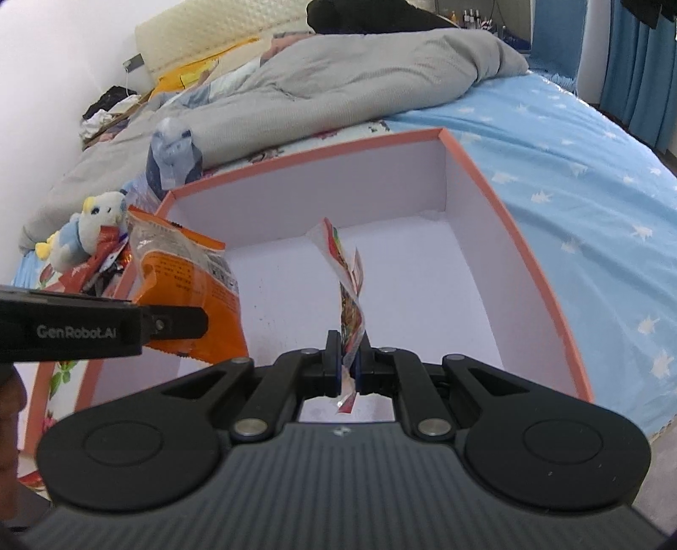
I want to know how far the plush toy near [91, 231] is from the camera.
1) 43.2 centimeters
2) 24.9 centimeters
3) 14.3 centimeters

1)

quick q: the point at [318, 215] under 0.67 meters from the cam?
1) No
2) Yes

2)

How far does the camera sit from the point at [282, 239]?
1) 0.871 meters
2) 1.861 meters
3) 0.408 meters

3)

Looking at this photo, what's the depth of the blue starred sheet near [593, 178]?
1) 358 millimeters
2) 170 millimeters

1)

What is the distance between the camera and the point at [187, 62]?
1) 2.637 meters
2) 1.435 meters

2)

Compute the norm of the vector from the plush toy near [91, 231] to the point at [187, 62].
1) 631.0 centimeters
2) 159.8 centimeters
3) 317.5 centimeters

2)

